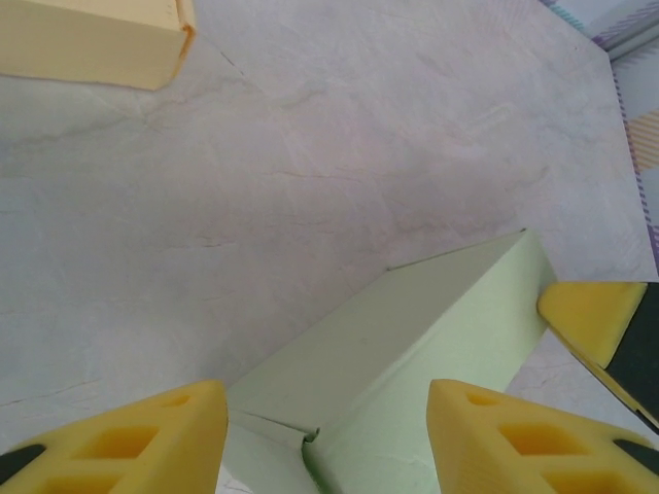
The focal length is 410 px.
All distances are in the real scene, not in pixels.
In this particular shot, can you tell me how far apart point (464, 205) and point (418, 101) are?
0.307 feet

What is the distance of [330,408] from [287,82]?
0.211m

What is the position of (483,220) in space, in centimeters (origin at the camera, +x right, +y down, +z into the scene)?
(13.6, -2.3, 34.3)

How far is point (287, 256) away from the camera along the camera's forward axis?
0.233 metres

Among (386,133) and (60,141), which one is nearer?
(60,141)

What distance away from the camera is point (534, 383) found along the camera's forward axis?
33.4cm

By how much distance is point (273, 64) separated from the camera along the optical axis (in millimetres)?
258

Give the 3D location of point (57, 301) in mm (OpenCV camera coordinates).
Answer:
(-112, 22, 168)

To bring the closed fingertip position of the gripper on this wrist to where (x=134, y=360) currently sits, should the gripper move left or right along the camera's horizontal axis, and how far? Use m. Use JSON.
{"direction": "left", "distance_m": 0.085}

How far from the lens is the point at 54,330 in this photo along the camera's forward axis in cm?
16.5

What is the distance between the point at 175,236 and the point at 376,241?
0.130 m

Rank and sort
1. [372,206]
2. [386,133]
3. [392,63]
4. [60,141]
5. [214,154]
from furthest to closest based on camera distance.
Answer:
[392,63] > [386,133] > [372,206] > [214,154] > [60,141]

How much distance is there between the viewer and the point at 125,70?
0.192m

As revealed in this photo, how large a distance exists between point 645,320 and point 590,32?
671 mm

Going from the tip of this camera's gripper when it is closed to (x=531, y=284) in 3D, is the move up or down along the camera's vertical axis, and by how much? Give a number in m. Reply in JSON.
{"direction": "up", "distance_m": 0.019}

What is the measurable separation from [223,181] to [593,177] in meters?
0.467

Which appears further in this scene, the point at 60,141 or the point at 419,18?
the point at 419,18

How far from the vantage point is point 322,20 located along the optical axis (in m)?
0.292

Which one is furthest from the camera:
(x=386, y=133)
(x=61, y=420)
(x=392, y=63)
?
(x=392, y=63)

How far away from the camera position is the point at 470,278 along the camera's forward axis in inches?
6.60

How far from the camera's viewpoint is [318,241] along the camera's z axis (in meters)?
0.247

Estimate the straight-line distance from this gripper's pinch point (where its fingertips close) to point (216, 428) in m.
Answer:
0.025

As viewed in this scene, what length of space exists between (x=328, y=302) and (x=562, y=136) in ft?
1.273

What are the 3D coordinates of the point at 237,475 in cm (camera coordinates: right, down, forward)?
(-3.9, 10.2, 17.9)

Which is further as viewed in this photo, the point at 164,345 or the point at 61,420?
the point at 164,345

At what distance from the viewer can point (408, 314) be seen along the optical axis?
0.167m

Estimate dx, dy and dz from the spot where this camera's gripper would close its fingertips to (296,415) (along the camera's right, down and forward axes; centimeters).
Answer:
(-0.9, 1.7, 3.3)
